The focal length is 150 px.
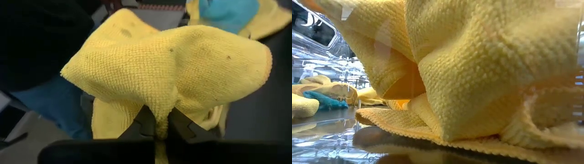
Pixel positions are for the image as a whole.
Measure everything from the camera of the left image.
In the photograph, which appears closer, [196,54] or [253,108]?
[196,54]

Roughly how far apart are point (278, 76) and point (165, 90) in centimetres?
38.2

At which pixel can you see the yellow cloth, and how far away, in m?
(169, 78), 0.091 m

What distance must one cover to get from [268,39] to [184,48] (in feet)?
1.418

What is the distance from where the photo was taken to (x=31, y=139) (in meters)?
1.448

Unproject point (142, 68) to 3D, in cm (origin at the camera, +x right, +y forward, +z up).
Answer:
(-0.2, 8.9, 0.9)

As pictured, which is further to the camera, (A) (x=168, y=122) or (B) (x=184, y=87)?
(B) (x=184, y=87)

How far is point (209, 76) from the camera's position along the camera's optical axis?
104 mm

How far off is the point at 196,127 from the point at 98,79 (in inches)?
2.50

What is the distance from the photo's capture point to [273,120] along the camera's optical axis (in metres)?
0.292

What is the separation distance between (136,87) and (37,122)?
1.908m

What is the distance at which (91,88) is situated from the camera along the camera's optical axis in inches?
4.06

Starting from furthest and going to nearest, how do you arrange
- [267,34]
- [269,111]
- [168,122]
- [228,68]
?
[267,34], [269,111], [228,68], [168,122]

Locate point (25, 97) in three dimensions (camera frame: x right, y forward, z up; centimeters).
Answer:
(-42.4, 51.0, -4.9)

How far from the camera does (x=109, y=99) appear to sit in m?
0.108

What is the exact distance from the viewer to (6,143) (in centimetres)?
145.7

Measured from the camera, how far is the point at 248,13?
1.364 feet

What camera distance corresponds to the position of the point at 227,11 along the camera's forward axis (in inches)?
16.15
